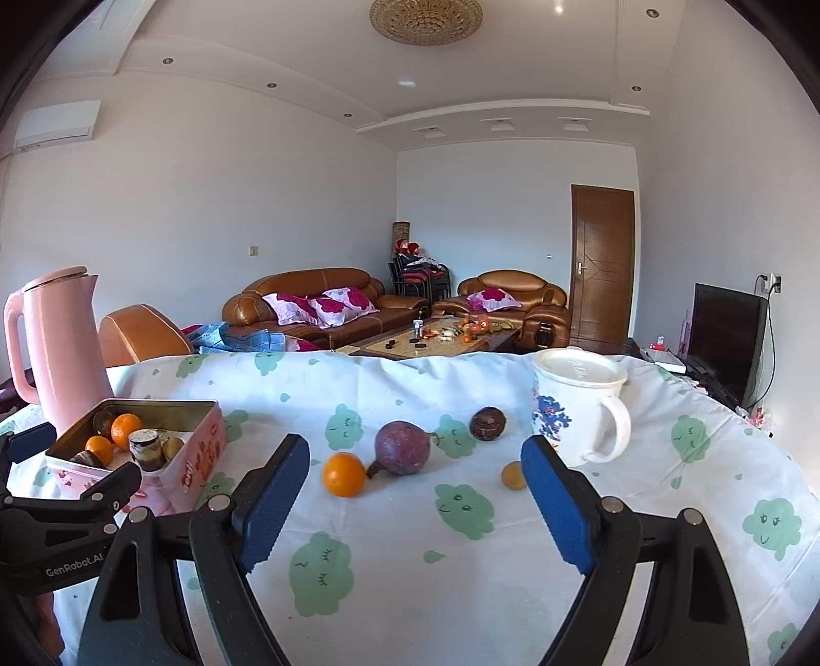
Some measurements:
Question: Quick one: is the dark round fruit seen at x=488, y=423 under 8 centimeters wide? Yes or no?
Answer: yes

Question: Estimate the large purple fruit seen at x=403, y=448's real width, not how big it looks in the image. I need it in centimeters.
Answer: 4.8 centimeters

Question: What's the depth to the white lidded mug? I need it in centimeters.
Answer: 24.6 centimeters

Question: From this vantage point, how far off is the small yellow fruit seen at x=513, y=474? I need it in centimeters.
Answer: 24.6 centimeters

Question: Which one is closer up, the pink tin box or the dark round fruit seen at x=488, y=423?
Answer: the pink tin box

